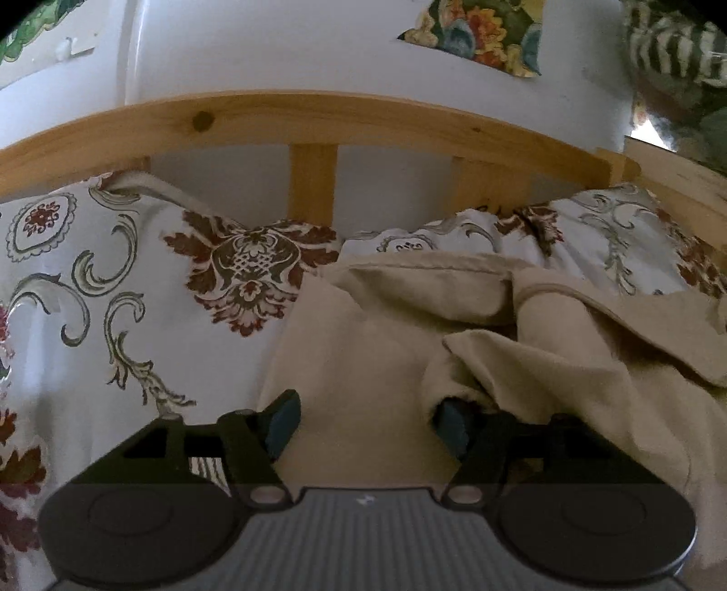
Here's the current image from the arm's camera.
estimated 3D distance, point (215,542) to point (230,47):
368 millimeters
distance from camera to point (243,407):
168 millimeters
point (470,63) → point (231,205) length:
310 millimeters
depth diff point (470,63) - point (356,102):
45 millimeters
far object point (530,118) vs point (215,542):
point (530,118)
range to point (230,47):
232 millimeters
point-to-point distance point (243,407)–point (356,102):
257 millimeters
